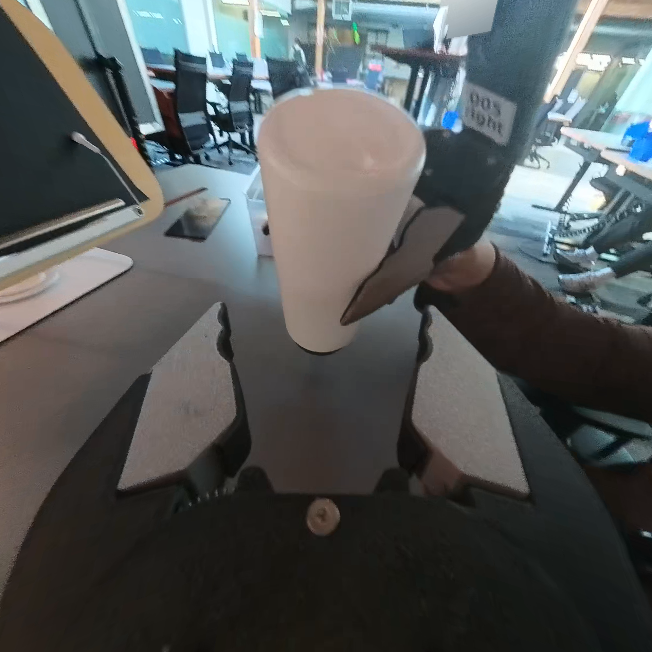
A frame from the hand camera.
Which lies at a shorter distance from the camera: the spot at (x=636, y=408) or the spot at (x=291, y=302)? spot at (x=291, y=302)
What distance separates the spot at (x=432, y=29) from the camera (mm)? Leave out the unit. 2353
Next: the spot at (x=460, y=497) or the spot at (x=109, y=338), which is closer to the camera? spot at (x=460, y=497)
